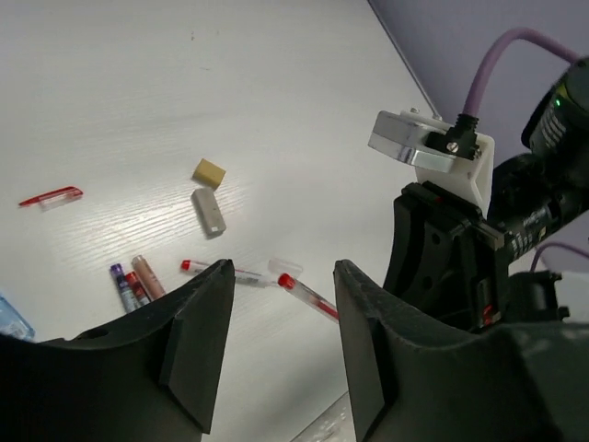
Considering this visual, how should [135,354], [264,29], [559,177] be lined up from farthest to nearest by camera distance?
1. [264,29]
2. [559,177]
3. [135,354]

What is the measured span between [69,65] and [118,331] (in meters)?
0.44

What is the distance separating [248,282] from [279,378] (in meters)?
0.11

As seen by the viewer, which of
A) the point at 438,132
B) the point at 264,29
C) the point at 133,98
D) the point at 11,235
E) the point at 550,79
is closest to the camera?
the point at 438,132

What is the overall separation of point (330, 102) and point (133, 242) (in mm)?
389

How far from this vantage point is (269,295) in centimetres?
41.7

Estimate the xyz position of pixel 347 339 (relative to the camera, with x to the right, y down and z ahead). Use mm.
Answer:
(16, 37, 117)

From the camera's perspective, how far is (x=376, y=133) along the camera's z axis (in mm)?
220

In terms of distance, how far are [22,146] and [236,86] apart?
270mm

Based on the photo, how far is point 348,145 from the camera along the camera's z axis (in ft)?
1.90

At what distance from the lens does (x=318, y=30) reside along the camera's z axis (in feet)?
2.14

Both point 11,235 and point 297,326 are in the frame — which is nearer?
point 11,235

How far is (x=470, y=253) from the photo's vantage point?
224 mm

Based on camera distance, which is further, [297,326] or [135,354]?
[297,326]

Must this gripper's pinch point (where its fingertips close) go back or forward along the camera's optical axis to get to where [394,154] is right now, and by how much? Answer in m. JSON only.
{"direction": "forward", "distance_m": 0.055}

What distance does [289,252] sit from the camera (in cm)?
45.2

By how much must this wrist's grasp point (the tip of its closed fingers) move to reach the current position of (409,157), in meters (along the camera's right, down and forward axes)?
(0.067, -0.053, 0.046)

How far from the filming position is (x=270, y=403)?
1.228 ft

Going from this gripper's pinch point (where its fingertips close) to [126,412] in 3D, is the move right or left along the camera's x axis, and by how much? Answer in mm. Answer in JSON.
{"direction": "left", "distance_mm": 24}

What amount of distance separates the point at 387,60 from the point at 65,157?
0.62 m

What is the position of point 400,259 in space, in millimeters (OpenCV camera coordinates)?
(74, 23, 257)

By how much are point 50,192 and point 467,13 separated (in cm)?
76.9

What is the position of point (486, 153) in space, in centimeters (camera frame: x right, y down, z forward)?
(10.6, -4.1, 20.0)

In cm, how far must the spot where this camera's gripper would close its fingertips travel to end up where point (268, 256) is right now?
28.8

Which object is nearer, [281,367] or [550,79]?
[281,367]

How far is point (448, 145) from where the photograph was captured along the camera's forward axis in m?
0.19

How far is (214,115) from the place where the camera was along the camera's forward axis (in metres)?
0.47
